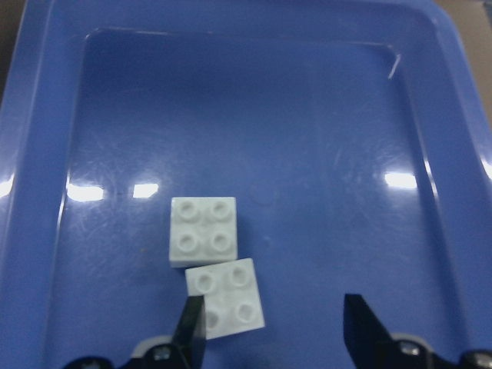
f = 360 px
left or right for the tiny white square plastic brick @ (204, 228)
left
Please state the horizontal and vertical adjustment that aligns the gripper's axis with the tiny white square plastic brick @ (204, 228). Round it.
0.03m to the left; 0.04m up
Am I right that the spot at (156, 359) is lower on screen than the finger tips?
yes
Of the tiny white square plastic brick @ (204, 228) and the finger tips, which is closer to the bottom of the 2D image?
the finger tips
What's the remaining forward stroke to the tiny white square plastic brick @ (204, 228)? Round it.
roughly 0.02m
